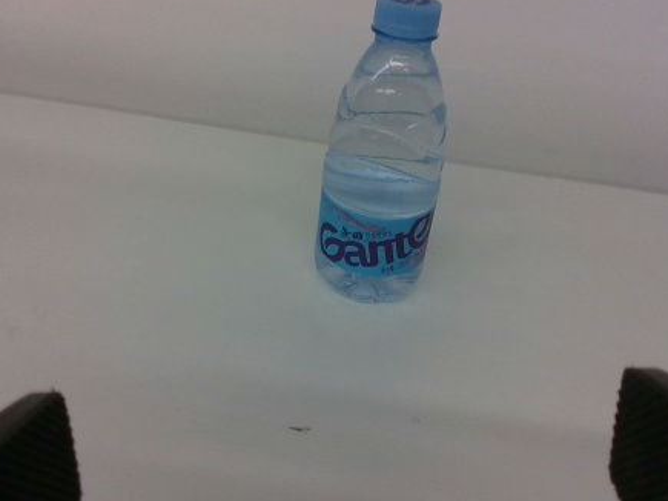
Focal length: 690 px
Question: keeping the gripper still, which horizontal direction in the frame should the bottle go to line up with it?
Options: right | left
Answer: left

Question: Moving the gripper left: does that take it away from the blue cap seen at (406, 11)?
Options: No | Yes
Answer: Yes

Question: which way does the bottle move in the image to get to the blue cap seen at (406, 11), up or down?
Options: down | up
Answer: up

